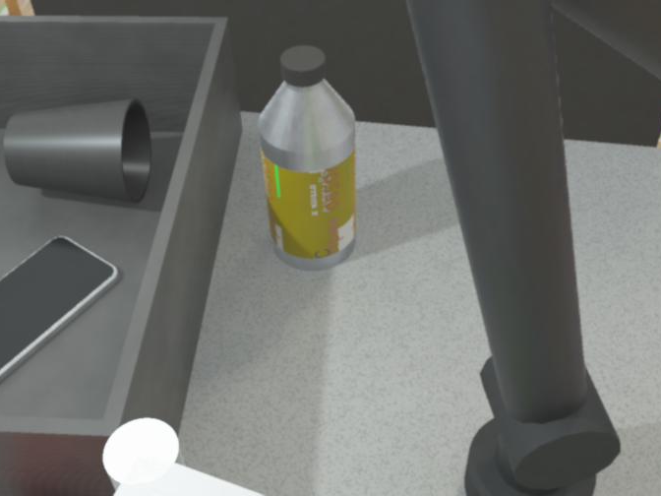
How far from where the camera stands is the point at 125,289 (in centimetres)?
66.5

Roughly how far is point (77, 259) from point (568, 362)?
0.419m

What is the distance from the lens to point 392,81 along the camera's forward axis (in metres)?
1.081

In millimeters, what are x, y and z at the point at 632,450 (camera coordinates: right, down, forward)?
(199, 133, 561)

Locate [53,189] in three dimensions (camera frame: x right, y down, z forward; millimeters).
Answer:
(-231, -49, 708)

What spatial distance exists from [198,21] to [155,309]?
30.2cm

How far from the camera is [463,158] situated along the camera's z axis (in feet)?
1.009

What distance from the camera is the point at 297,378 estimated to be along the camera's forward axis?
608 mm

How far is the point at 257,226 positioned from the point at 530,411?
33.7cm

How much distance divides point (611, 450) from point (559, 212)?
0.602ft

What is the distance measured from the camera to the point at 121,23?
71.4 cm

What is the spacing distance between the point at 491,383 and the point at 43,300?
0.355 m

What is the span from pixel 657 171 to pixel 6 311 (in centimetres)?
55.3

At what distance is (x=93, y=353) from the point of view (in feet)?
2.047

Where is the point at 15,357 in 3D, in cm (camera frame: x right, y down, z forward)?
(-22.8, 7.9, 61.4)

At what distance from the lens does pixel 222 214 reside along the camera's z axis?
2.346ft

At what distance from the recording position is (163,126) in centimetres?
79.3

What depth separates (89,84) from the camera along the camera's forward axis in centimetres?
76.3
